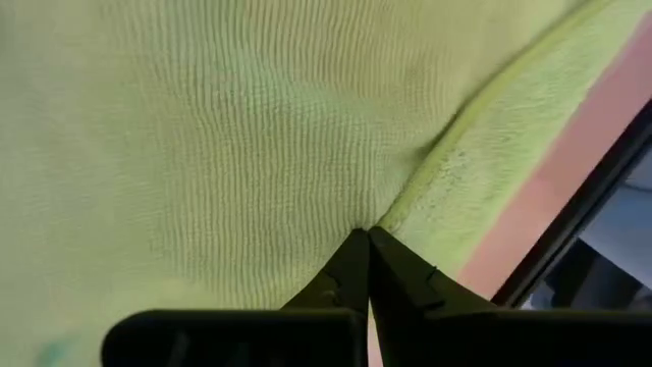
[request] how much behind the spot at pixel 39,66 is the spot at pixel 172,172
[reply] 0.022 meters
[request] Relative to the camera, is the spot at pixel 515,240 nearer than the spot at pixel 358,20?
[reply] Nope
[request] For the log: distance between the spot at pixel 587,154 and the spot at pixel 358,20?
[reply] 0.166 meters
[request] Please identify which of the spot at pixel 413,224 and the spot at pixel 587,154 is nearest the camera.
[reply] The spot at pixel 413,224
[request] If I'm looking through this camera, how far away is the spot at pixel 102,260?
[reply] 0.105 meters
